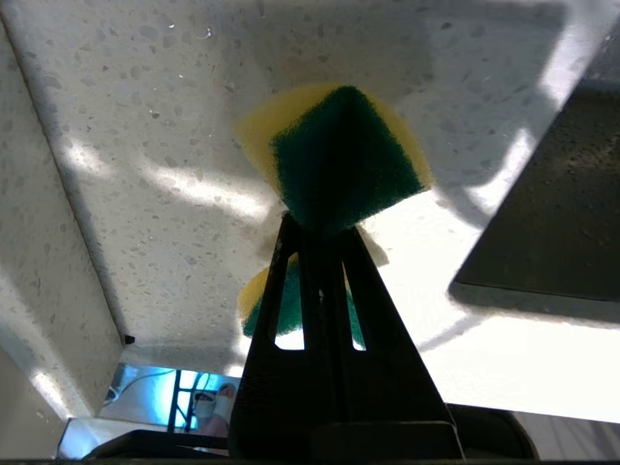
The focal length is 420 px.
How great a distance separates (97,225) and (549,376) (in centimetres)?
24.0

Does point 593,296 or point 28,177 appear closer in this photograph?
point 28,177

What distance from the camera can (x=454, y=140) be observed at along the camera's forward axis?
13.1 cm

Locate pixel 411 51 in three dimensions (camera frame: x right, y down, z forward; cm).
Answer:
(2.6, -4.7, 11.2)

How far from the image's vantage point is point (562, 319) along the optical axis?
19.9cm

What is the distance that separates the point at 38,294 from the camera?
0.460ft

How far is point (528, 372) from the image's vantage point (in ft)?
0.759

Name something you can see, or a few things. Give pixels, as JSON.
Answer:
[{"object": "sponge", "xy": [340, 159]}]

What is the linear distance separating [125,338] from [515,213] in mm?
230

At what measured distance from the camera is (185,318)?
20.9 cm

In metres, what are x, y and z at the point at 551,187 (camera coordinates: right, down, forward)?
(0.145, -0.027, 0.264)

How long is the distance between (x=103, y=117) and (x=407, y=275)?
12.8cm

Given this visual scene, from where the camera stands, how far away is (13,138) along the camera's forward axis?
11.7 centimetres

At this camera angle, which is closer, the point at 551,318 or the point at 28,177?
the point at 28,177

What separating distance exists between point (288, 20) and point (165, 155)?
0.060 meters

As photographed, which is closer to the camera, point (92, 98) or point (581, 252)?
point (92, 98)

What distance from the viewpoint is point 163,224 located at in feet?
0.529

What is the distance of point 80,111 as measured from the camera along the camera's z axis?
0.126m
